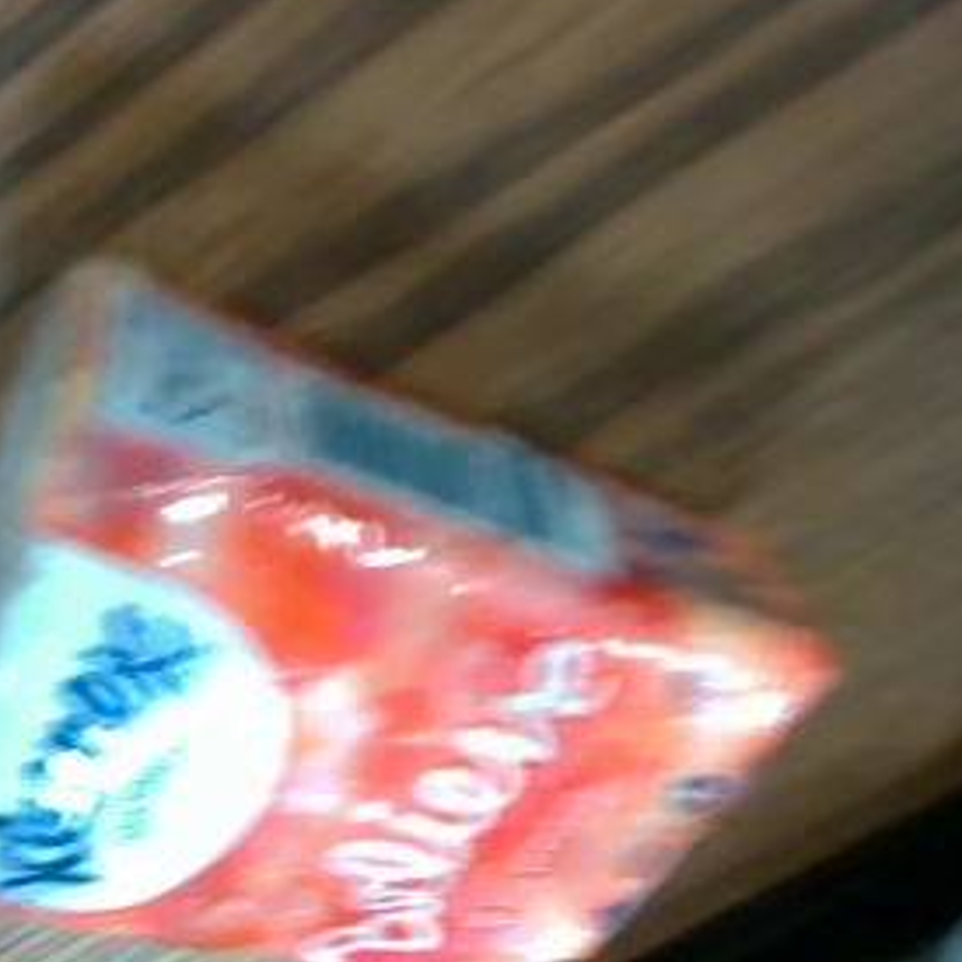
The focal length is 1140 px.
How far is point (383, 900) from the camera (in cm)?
10.5
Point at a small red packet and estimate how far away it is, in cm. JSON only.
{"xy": [372, 690], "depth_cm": 9.1}
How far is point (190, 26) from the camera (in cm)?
8.8
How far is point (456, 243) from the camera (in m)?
0.103
